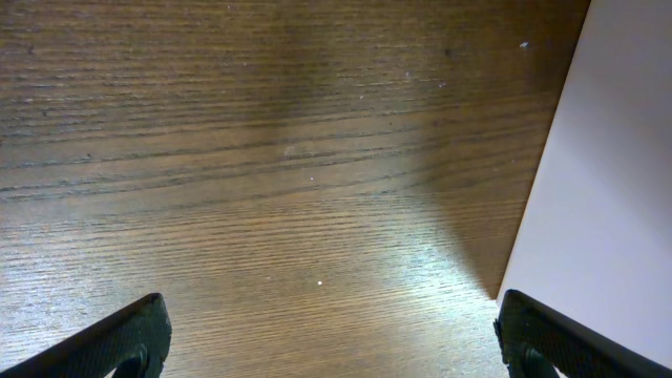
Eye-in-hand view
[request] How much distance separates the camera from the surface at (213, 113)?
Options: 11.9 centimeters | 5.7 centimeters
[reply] 11.9 centimeters
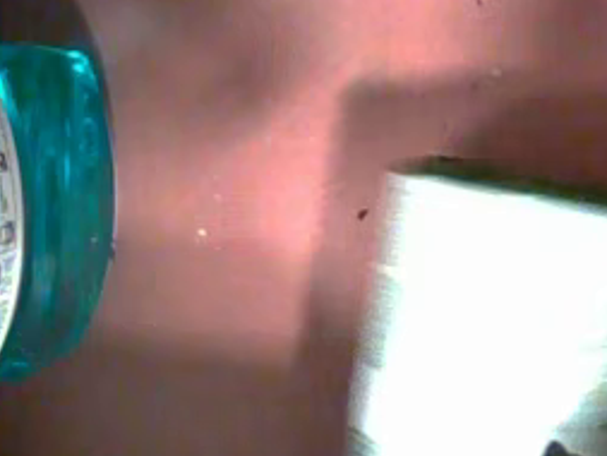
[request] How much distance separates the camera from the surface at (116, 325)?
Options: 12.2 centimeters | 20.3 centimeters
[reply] 20.3 centimeters
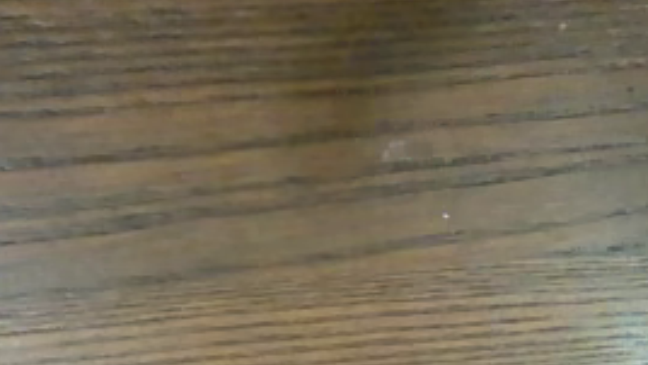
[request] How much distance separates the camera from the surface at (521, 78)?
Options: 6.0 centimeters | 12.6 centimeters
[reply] 12.6 centimeters
